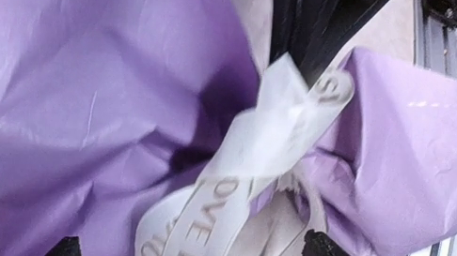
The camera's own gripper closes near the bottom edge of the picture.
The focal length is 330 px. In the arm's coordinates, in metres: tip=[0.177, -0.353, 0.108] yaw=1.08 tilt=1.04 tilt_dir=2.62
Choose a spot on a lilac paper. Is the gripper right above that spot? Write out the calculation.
Lilac paper: at (92, 72)
Where the gripper would land: (192, 254)
Gap right in the image ≈ -0.041 m
Gap up in the image ≈ 0.073 m
Image right, in the arm's axes = (cos(yaw), sin(yaw)) = (cos(1.08), sin(1.08)) = (0.471, 0.882)
Image up, in the arm's axes = (-sin(yaw), cos(yaw)) = (-0.882, 0.471)
Move = gap right × image right + gap up × image up = -0.041 × (0.471, 0.882) + 0.073 × (-0.882, 0.471) = (-0.084, -0.002) m
New position = tip + move = (0.177, -0.353) + (-0.084, -0.002) = (0.093, -0.355) m
Distance to move = √((-0.084)² + (-0.002)²) = 0.084 m
Lined up (within 0.02 m)? 0.084 ≥ 0.02, so no
